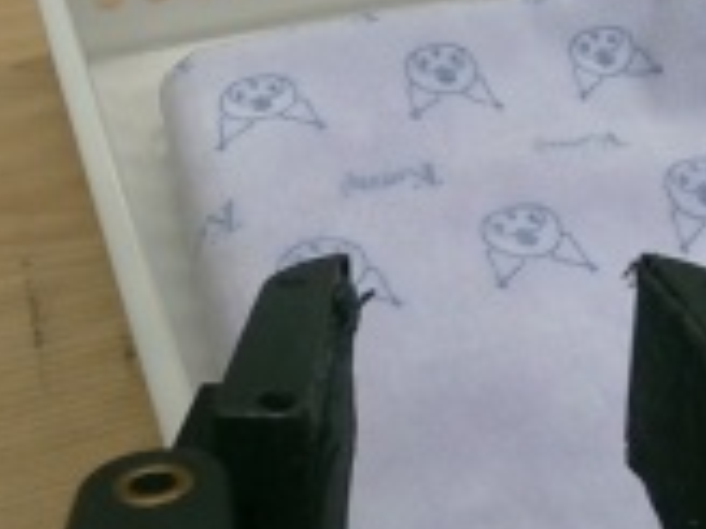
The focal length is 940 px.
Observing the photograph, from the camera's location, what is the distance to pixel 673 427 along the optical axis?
91 mm

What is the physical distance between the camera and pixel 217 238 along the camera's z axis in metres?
0.231

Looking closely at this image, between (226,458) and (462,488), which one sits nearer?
(226,458)

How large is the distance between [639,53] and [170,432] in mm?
210

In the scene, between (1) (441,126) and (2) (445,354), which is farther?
(1) (441,126)

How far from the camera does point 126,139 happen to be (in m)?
0.286

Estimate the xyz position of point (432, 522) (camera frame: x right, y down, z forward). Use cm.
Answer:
(1.6, 5.2, 18.7)

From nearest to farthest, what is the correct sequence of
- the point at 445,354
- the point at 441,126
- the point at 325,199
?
the point at 445,354, the point at 325,199, the point at 441,126

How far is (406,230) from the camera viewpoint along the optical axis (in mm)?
232

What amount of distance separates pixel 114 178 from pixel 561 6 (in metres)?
0.171

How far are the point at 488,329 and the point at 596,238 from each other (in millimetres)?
43

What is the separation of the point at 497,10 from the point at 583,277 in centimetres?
9.7

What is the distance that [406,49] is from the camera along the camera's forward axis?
27.0 cm

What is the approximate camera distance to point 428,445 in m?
0.197

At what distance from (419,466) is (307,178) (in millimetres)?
83

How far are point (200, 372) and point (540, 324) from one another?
85mm

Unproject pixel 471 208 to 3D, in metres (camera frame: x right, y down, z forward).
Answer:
(0.031, -0.014, 0.238)

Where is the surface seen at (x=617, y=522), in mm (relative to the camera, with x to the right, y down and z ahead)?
(55, 53, 190)

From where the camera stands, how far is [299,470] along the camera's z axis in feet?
0.249

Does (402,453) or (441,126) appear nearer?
(402,453)

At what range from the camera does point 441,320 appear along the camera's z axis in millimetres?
216

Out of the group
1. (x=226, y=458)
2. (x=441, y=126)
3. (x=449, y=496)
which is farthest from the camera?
(x=441, y=126)

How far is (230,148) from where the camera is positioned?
24.5 centimetres
